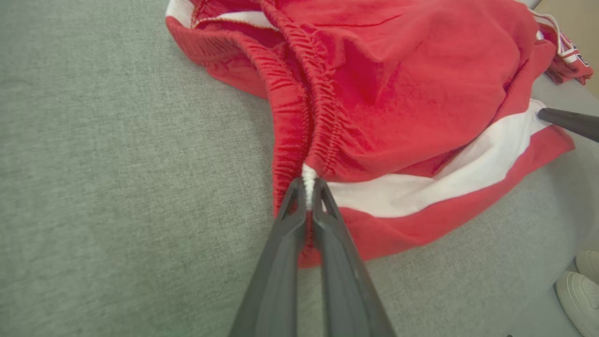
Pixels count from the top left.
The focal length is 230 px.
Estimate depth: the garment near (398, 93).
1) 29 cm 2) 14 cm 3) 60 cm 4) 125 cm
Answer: 2) 14 cm
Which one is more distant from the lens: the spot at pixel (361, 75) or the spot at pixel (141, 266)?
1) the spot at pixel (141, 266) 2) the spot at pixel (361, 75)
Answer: 2) the spot at pixel (361, 75)
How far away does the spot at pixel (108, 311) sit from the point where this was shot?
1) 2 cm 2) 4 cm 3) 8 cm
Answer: 3) 8 cm
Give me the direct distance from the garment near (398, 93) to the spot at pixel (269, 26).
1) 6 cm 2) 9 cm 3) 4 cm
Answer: 2) 9 cm
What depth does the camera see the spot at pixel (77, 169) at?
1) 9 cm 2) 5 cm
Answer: 1) 9 cm
